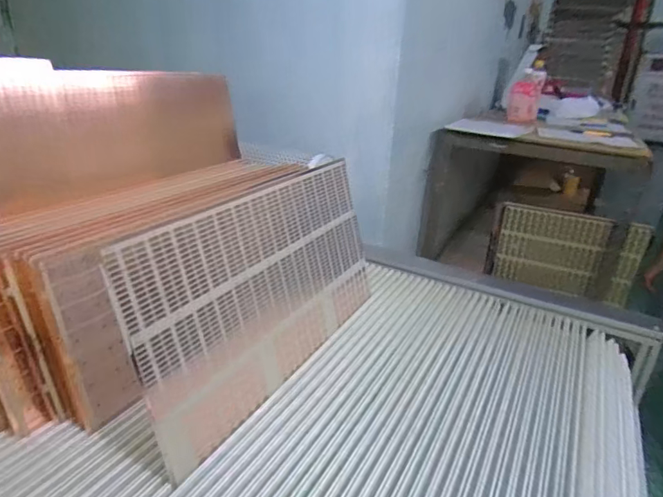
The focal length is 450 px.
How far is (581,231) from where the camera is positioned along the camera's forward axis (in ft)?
4.656

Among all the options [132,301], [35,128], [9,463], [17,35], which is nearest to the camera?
[132,301]

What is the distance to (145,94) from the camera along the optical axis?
2.504 feet

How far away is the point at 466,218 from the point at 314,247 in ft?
5.812

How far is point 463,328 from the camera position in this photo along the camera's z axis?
82.1cm

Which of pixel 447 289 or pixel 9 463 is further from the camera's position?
pixel 447 289

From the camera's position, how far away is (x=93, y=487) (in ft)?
1.659

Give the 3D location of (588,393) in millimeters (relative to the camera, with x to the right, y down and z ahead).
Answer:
(389, 220, 678)

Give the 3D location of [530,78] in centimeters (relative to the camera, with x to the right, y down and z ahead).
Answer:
(80.1, -68.2, 176.0)

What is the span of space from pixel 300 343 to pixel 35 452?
361 mm

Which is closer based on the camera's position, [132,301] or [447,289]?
[132,301]

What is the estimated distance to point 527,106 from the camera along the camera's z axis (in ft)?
5.606

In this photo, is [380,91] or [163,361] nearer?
[163,361]

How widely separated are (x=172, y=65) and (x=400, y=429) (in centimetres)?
132.0

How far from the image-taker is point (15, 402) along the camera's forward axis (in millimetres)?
558

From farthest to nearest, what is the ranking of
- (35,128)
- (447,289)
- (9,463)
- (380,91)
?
(380,91), (447,289), (35,128), (9,463)

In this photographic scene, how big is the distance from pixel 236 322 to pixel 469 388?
14.19 inches

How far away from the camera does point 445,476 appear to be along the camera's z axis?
1.746 ft

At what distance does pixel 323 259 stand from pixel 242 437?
1.040 ft

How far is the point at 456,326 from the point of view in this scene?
0.824 metres

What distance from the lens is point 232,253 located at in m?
0.589

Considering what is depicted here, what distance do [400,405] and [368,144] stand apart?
76.1 cm

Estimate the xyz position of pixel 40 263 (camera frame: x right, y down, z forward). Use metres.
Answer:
(-0.329, 0.017, 0.509)
